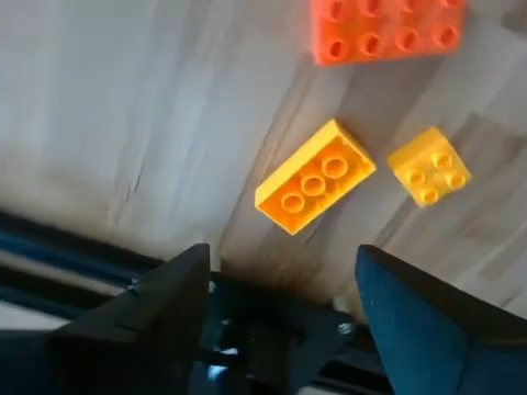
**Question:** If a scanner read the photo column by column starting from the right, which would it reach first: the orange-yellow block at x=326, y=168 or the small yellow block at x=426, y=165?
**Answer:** the small yellow block

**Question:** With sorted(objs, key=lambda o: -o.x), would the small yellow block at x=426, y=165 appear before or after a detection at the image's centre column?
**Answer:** before

